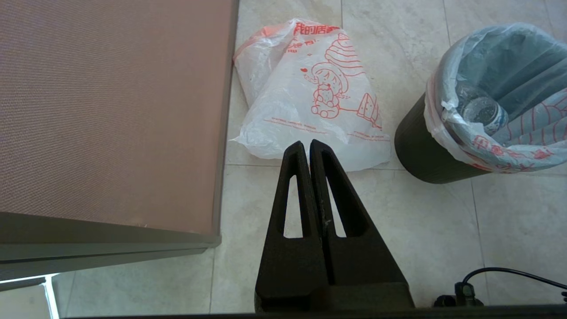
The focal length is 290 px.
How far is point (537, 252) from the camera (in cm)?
66.7
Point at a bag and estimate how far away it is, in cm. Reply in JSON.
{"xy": [310, 95], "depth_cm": 62.0}
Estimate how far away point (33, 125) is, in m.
0.177
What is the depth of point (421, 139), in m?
0.586
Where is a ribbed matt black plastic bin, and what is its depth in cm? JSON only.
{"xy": [426, 158], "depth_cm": 60.5}
